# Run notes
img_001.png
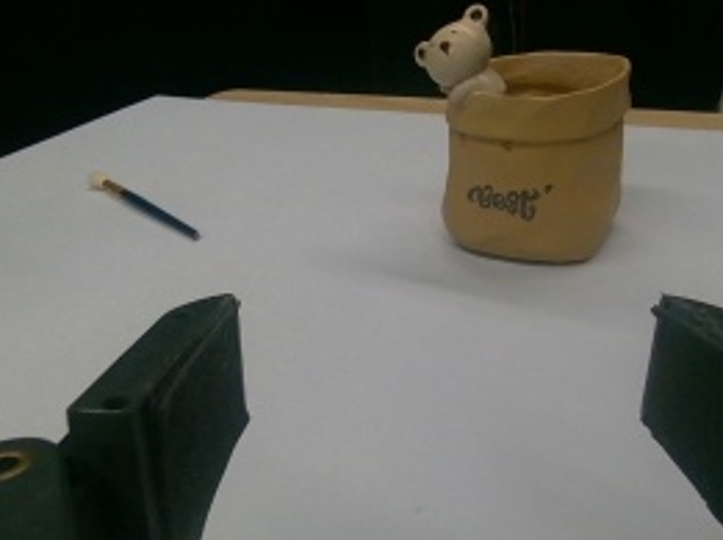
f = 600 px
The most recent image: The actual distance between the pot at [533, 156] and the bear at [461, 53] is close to 5.0 cm.
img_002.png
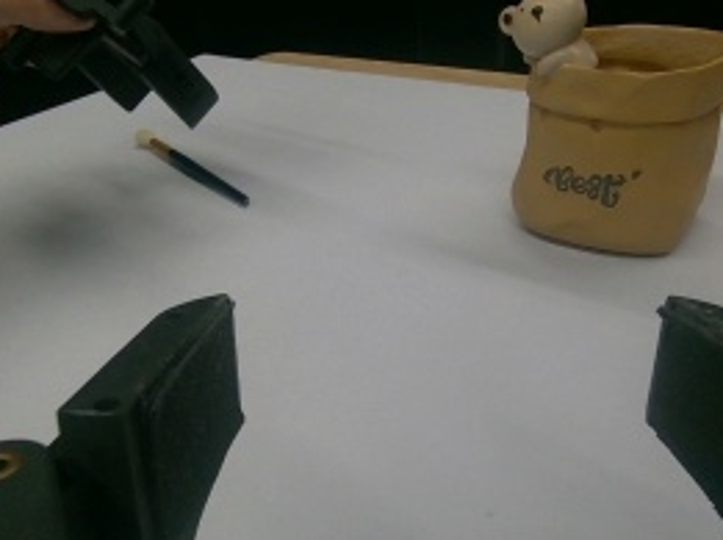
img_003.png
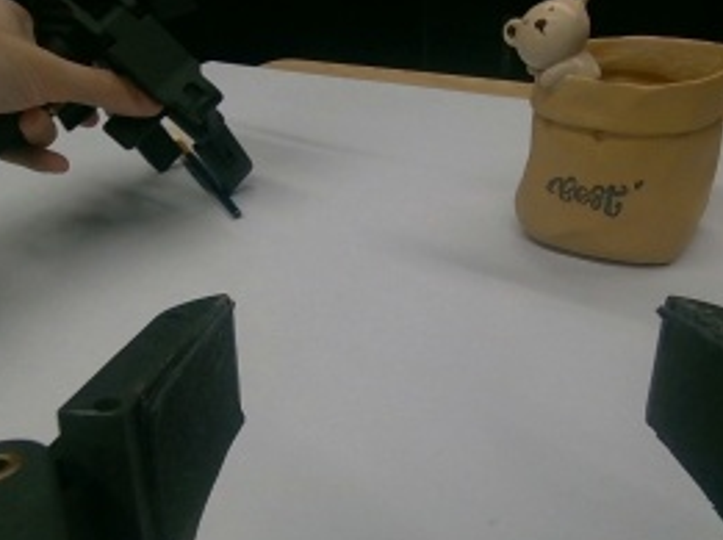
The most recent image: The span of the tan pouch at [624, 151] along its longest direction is 10.1 cm.
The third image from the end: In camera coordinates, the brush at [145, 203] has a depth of 40.2 cm.
